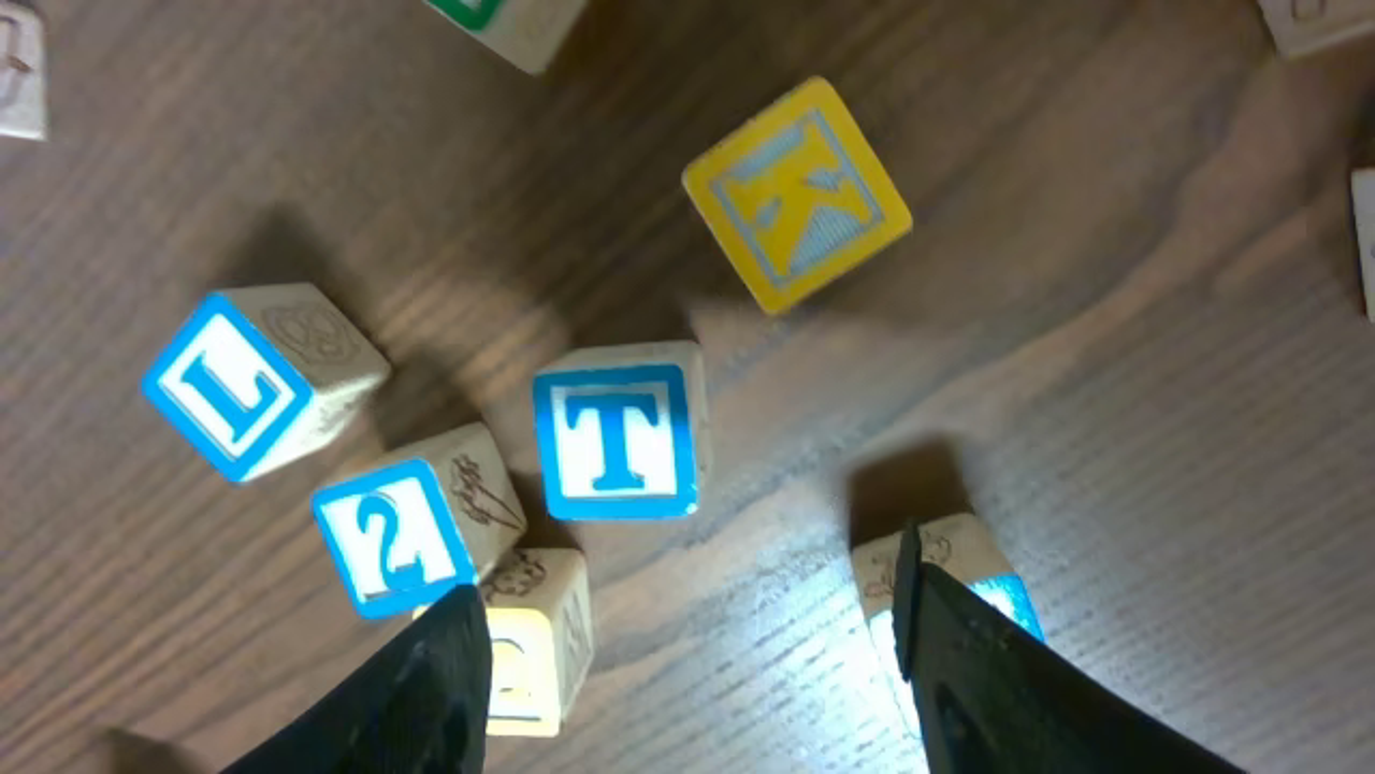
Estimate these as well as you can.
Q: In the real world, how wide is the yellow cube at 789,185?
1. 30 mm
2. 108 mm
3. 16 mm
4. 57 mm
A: 1
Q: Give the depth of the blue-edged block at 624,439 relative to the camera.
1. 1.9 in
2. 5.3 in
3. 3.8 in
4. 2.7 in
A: 2
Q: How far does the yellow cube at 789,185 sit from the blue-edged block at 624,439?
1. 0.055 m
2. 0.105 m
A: 1
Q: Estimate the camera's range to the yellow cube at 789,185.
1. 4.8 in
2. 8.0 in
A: 1
